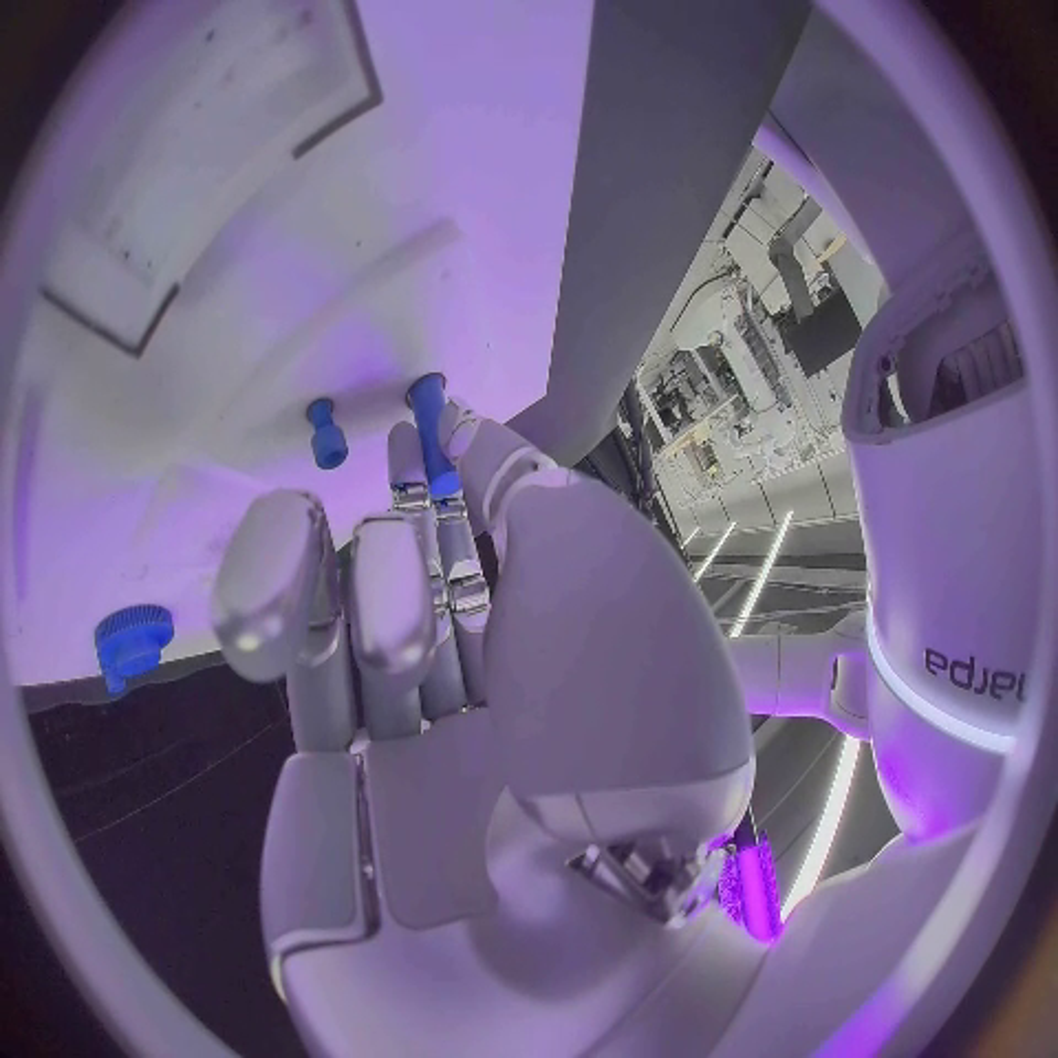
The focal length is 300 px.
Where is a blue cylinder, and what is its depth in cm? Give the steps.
Position in the image: (329, 441)
Endpoints: (320, 400), (334, 467)
Span in pixels = √((334 − 320)² + (467 − 400)²) = 68 px
True span ≈ 2.3 cm
Distance from the camera = focal length × true span / span in pixels = 300 × 2.3 / 68 = 10.1 cm
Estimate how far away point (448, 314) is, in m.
0.11
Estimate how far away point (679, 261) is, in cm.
17.3
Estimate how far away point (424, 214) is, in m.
0.07
